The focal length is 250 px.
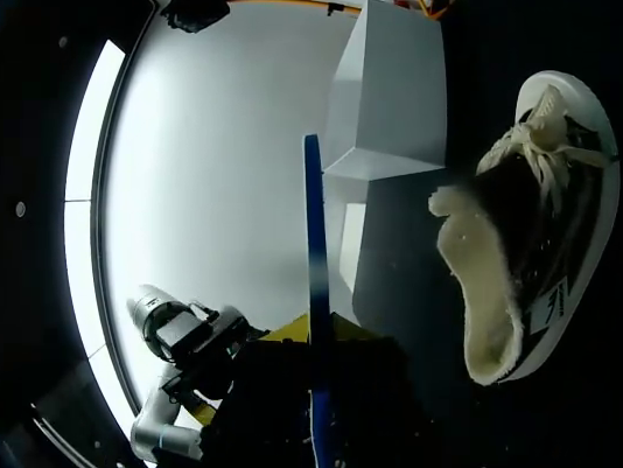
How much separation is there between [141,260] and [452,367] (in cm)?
201.7

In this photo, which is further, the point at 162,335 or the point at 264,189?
the point at 264,189

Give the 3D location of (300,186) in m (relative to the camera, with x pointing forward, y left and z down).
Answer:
(1.584, 0.073, -0.311)

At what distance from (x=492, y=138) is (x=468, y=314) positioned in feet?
0.643

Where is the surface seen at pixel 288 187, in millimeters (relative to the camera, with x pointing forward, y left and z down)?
(1579, 149, -303)

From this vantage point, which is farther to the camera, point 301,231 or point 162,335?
point 301,231

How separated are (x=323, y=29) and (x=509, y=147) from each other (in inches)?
76.91

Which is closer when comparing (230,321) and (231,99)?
(230,321)

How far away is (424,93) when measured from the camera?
0.293 m

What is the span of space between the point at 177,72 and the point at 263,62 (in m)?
0.678

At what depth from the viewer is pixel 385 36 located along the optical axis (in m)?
0.274

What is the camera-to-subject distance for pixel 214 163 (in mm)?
1515

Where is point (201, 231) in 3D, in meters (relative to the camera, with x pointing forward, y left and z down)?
(1.583, 0.761, -0.013)

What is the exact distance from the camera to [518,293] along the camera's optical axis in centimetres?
8.8

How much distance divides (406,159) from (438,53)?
0.209 meters

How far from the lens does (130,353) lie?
1.704m

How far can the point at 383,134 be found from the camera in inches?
11.79

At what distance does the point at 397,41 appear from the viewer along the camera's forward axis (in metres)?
0.276

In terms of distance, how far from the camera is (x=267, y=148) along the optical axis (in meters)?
1.526

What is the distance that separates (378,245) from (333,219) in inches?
42.35

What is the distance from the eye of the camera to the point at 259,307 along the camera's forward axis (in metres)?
1.700
